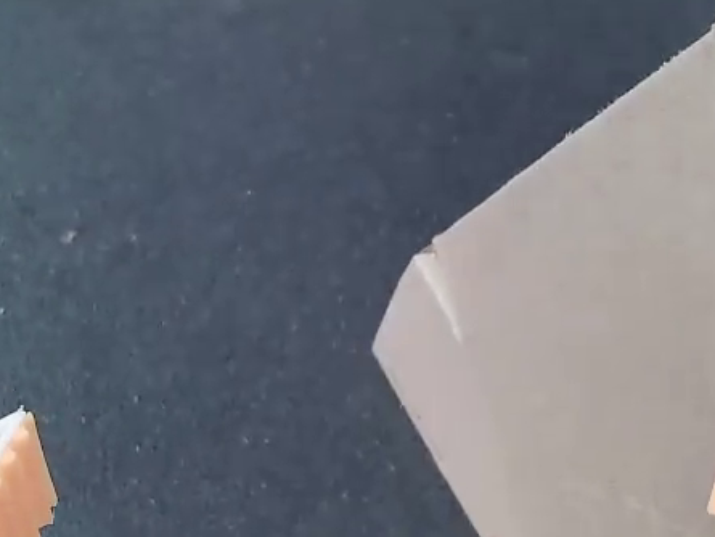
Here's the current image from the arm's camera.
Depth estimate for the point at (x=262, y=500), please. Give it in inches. 10.9 in.
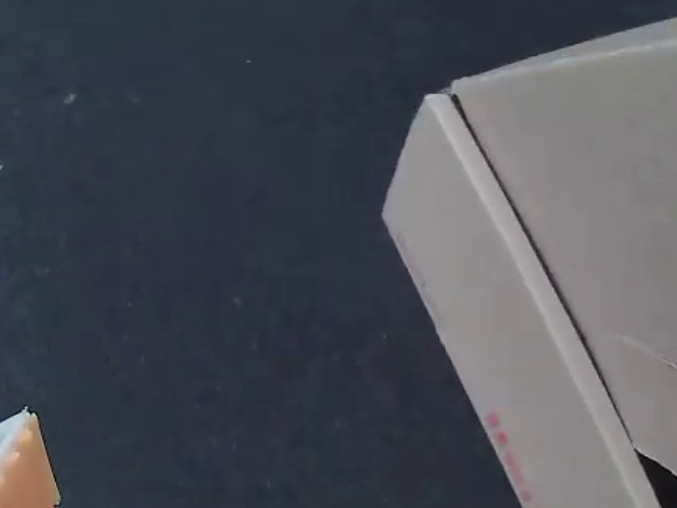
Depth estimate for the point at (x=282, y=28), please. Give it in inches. 12.3 in.
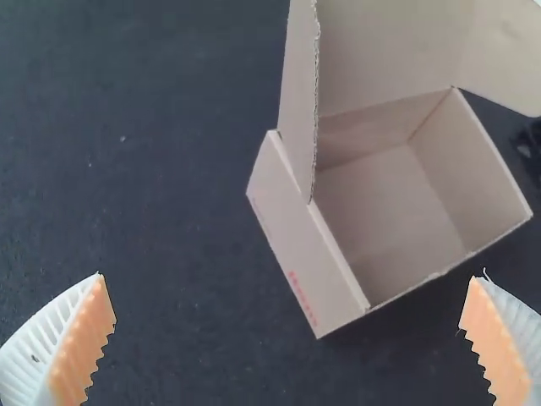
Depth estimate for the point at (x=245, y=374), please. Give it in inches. 12.2 in.
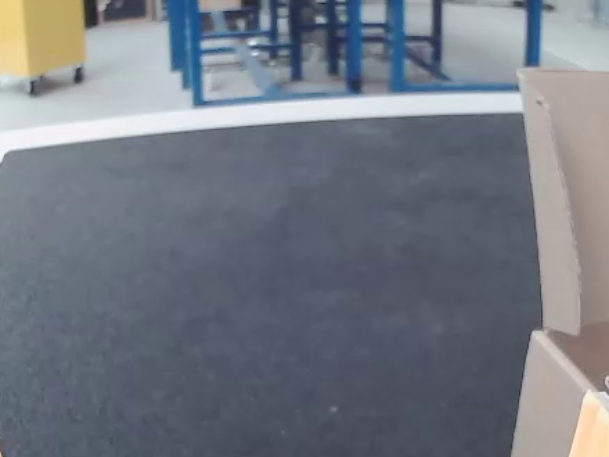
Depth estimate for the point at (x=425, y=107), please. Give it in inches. 42.2 in.
